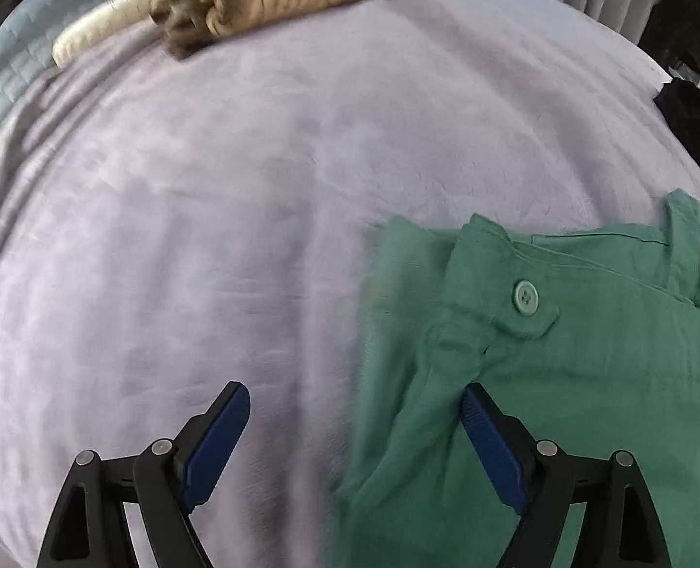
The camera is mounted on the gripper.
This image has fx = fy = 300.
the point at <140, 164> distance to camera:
200 mm
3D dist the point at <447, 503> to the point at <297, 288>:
112 mm
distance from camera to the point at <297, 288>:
132 mm
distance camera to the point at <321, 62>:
217 mm
